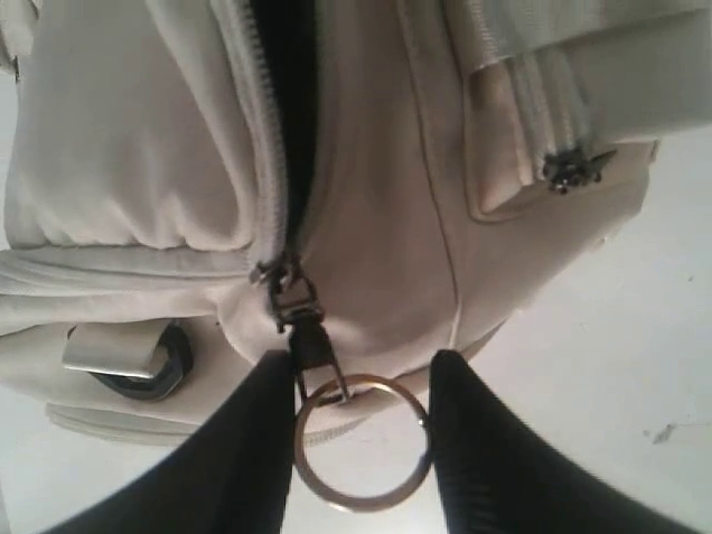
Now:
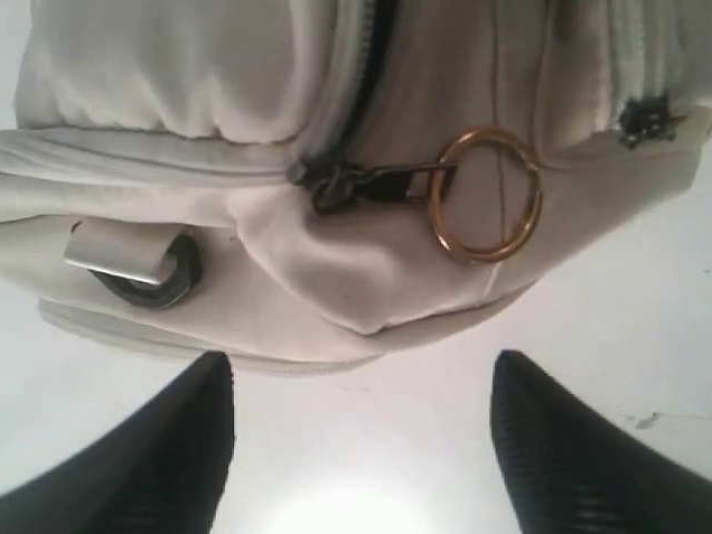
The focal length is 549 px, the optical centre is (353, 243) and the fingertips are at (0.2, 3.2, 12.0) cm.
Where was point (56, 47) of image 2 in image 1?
[33, 178]
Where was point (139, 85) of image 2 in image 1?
[110, 208]
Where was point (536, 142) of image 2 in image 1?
[473, 202]
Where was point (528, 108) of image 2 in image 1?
[461, 171]
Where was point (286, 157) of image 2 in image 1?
[243, 263]
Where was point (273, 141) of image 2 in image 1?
[231, 249]
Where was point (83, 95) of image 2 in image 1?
[62, 219]
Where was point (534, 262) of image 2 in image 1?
[493, 309]
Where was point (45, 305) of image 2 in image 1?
[51, 408]
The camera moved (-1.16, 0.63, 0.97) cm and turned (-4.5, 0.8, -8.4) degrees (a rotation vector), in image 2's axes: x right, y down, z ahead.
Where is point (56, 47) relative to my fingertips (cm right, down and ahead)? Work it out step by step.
Same point in image 1: (33, 178)
Lens distortion: small
Without the rotation = (33, 178) rotated by (4.5, -0.8, 8.4) degrees = (34, 85)
Disparity in y = 85 - 47 = 38 px
Pixels from centre = 85 - 243 = -158 px
Depth = (focal length × move down - pixels from centre × move ahead) / disparity = (549 × 0.63 - (-158) × 0.97) / 38 = (345.87 - (-153.26)) / 38 = 499.13 / 38 = 13.1 cm
Right of the camera = (x - centre x) × depth / focal length = (56 - 353) × 13.1 / 549 = -7.1 cm
Down from the camera = (y - centre y) × depth / focal length = (47 - 243) × 13.1 / 549 = -4.7 cm
From the fingertips = (right, down, depth) - fingertips = (-7.1, -4.7, 13.1) - (0.2, 3.2, 12.0) = (-7.3, -7.9, 1.1) cm
Is that point where the fingertips would close? no
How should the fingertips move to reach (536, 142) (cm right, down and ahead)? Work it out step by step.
Same point in image 1: (473, 202)
Lens distortion: small
Without the rotation = (473, 202) rotated by (4.5, -0.8, 8.4) degrees = (474, 176)
Disparity in x = 474 - 536 = -62 px
Pixels from centre = 474 - 353 = 121 px
Depth = (focal length × move right - pixels from centre × move ahead) / disparity = (549 × (-1.16) - 121 × 0.97) / (-62) = (-636.84 - 117.37) / (-62) = -754.21 / (-62) = 12.2 cm
Right of the camera = (x - centre x) × depth / focal length = (536 - 353) × 12.2 / 549 = 4.1 cm
Down from the camera = (y - centre y) × depth / focal length = (142 - 243) × 12.2 / 549 = -2.2 cm
From the fingertips = (right, down, depth) - fingertips = (4.1, -2.2, 12.2) - (0.2, 3.2, 12.0) = (3.9, -5.4, 0.2) cm
Is that point where the fingertips would close? no
